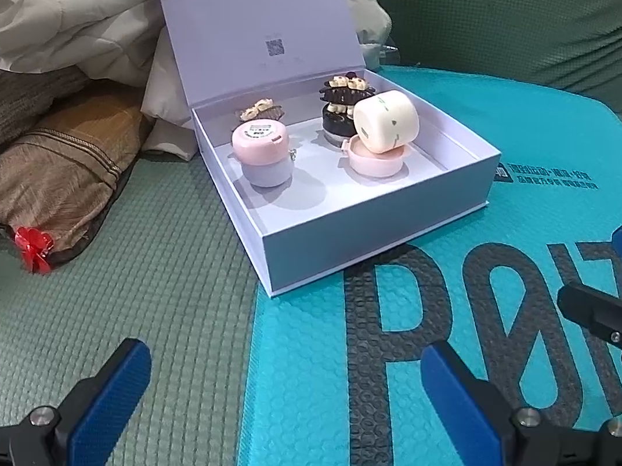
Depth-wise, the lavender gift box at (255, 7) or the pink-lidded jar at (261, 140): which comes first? pink-lidded jar
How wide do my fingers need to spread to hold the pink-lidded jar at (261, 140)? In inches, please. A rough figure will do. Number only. 2
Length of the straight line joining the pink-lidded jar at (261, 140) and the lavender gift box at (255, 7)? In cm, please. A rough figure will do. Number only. 19
